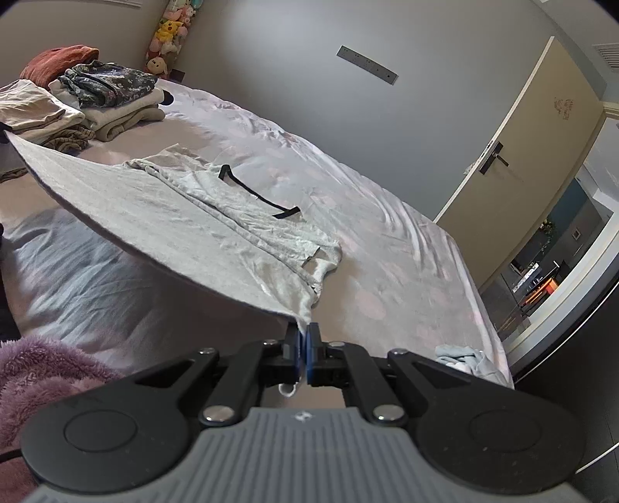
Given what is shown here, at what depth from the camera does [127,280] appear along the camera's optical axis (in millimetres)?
327

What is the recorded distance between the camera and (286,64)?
5.600 ft

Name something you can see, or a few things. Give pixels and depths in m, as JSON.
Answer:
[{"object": "bed", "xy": [387, 248], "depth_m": 0.763}]

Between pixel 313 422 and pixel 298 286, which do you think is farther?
pixel 298 286

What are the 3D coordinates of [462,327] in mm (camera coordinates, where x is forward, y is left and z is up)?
(649, -403, -170)

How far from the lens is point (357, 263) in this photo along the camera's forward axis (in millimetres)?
625

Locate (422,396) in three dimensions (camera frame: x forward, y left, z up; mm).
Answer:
(62, -29, -33)

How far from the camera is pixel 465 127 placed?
1600mm

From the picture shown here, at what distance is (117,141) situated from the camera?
0.541m

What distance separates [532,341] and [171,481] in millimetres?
1956

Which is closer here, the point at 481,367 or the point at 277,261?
the point at 481,367

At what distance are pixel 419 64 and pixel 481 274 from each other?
1.663 metres

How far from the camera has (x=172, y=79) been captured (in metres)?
1.891

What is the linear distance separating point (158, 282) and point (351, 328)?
12.03 inches

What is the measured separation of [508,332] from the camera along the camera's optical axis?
233.7 cm

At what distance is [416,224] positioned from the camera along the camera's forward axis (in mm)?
1078

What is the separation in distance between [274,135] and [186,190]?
711 millimetres

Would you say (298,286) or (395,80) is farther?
(395,80)
